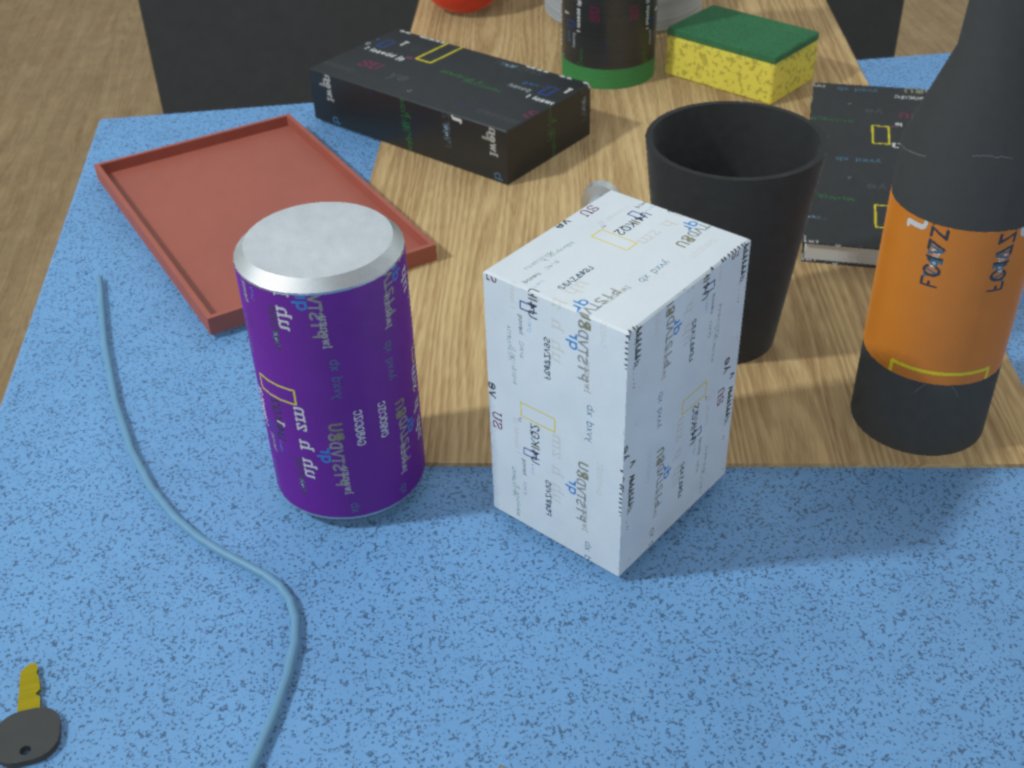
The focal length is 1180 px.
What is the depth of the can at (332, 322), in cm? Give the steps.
Real size ≈ 13.3 cm
Endpoints: (309, 203), (370, 515)
Apparent size = √((370 − 309)² + (515 − 203)²) = 318 px
Distance from the camera = focal length × real size ÷ apparent size = 1180 × 13.3 ÷ 318 = 49.4 cm
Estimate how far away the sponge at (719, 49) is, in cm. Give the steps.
Real size ≈ 10.8 cm
Endpoints: (668, 36), (813, 73)
Apparent size = √((813 − 668)² + (73 − 36)²) = 150 px
Distance from the camera = focal length × real size ÷ apparent size = 1180 × 10.8 ÷ 150 = 85.0 cm
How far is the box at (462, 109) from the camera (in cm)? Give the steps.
Real size ≈ 19.1 cm
Endpoints: (311, 67), (576, 142)
Apparent size = √((576 − 311)² + (142 − 67)²) = 275 px
Distance from the camera = focal length × real size ÷ apparent size = 1180 × 19.1 ÷ 275 = 82.0 cm
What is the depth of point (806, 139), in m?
0.56
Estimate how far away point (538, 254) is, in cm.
44.4
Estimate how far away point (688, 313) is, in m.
0.43
